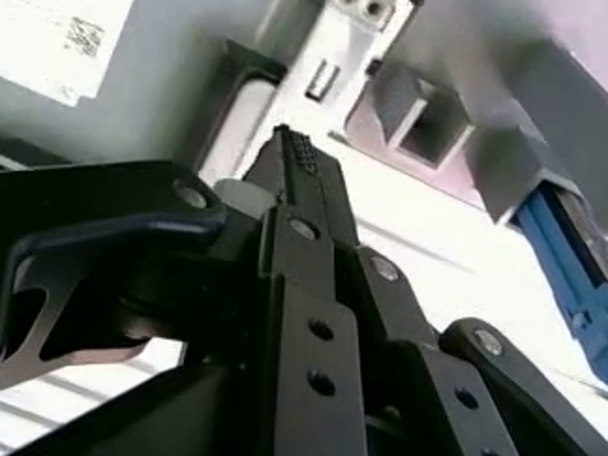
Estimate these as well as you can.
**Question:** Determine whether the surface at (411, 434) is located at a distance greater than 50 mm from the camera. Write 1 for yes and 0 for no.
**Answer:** 1

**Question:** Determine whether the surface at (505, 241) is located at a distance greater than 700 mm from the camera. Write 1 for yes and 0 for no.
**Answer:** 0

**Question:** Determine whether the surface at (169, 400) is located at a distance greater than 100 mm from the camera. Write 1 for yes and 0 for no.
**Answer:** 0

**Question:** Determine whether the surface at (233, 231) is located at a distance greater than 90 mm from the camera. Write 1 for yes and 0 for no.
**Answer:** 1

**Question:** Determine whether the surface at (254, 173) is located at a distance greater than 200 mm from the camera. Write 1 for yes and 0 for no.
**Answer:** 0

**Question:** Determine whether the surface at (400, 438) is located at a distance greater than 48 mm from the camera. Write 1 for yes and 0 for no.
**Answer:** 1

